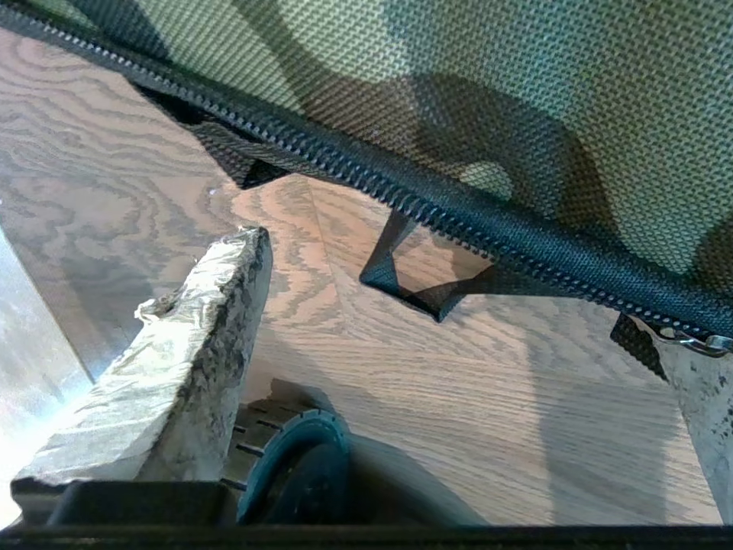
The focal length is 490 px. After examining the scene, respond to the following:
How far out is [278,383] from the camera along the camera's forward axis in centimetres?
45.9

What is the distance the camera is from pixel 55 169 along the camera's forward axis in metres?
0.464

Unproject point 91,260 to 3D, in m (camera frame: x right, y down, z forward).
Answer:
(-0.271, -0.014, 0.515)

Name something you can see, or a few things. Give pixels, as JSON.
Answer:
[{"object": "zipper", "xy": [471, 221]}]

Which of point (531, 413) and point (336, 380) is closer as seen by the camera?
point (531, 413)

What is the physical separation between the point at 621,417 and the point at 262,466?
245mm

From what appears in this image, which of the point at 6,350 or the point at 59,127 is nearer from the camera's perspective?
the point at 59,127

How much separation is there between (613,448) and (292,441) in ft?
0.757

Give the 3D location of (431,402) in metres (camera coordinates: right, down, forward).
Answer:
(0.049, 0.095, 0.366)

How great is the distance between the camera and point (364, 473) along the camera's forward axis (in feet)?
1.517

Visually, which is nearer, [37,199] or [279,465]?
[279,465]

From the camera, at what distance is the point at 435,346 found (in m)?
0.336

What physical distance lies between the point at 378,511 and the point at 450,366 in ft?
0.754

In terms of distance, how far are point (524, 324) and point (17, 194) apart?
50.9cm

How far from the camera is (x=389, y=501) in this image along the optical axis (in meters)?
0.466

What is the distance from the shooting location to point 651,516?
0.313m

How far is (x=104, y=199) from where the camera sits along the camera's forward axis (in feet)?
1.471

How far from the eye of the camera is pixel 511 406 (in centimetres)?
32.8
